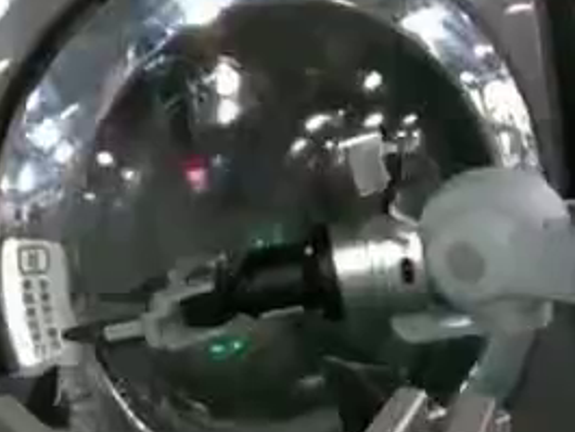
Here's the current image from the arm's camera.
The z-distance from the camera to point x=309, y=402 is 66 centimeters.
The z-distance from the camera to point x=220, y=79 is 65 centimeters.
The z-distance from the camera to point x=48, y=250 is 57 centimeters.
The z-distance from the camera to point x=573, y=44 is 87 centimeters.
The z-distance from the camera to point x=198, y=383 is 62 centimeters.
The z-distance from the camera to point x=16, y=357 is 55 centimeters.
